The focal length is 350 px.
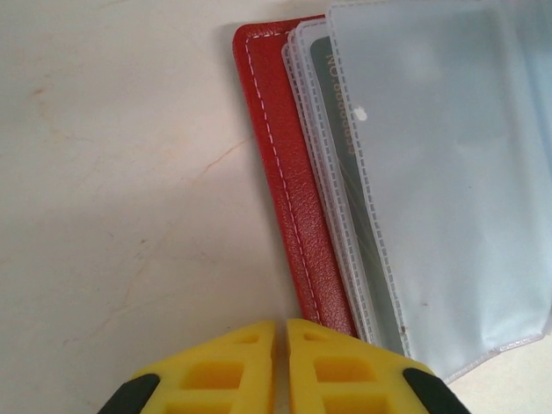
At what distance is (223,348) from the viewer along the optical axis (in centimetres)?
7.3

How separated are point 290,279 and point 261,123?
0.04 m

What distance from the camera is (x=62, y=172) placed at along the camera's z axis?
0.278 feet

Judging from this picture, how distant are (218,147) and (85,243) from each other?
0.135 feet

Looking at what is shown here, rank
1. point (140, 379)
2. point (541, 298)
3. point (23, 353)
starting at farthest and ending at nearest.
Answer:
point (541, 298) > point (23, 353) > point (140, 379)

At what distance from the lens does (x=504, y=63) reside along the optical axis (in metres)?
0.10

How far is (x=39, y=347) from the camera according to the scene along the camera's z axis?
0.274 ft

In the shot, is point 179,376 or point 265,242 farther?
point 265,242

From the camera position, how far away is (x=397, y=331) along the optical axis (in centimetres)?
9.3

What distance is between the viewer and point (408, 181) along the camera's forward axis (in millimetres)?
91

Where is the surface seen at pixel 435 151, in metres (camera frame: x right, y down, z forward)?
(0.044, -0.015, 0.094)

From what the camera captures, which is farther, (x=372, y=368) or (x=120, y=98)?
(x=120, y=98)

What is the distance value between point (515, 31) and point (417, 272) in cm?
8.0

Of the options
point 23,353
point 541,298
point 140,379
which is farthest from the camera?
point 541,298

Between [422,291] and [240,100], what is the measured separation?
0.233 ft

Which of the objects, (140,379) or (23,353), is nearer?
(140,379)

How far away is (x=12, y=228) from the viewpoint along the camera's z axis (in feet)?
0.27

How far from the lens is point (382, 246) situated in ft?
0.30

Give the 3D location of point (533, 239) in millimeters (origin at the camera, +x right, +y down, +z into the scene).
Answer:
(77, 10, 103)

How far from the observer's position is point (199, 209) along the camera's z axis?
0.295 feet

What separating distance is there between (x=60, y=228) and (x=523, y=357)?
137 millimetres

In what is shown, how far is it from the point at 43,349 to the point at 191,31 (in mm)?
88

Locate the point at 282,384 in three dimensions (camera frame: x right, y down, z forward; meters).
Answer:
(0.002, 0.047, 0.092)
